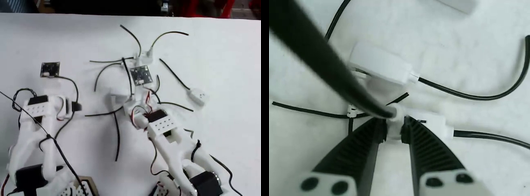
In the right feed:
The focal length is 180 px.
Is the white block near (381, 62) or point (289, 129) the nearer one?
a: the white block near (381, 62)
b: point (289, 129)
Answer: a
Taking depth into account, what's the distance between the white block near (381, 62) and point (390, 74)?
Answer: 1.1 cm.
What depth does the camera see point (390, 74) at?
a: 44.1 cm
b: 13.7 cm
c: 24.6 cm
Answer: b
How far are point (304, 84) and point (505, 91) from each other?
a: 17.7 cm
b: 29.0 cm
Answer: a
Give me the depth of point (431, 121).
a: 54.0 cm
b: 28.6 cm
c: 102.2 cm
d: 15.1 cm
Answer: d
